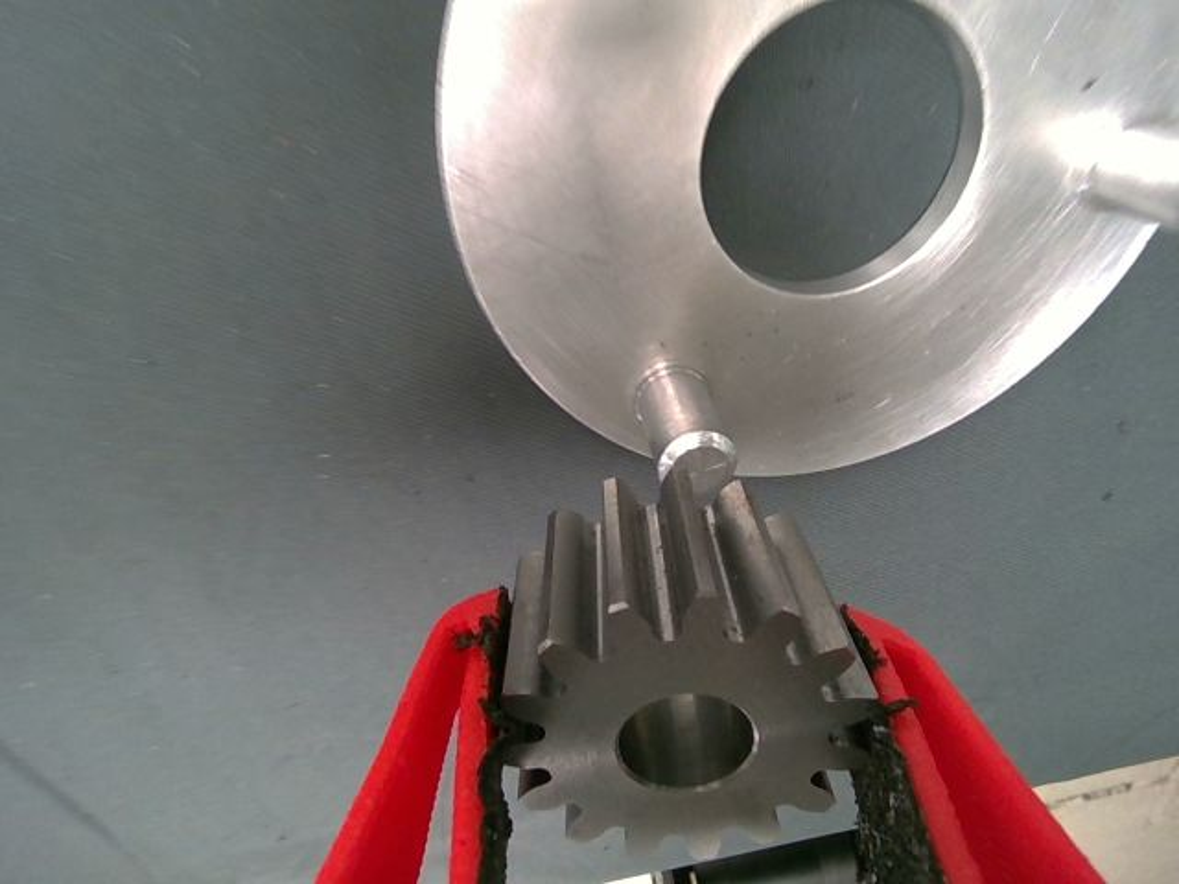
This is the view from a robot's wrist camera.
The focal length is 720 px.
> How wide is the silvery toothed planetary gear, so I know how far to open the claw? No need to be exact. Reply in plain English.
Maybe 4 cm.
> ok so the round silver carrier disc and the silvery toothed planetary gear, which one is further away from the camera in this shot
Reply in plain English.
It's the round silver carrier disc.
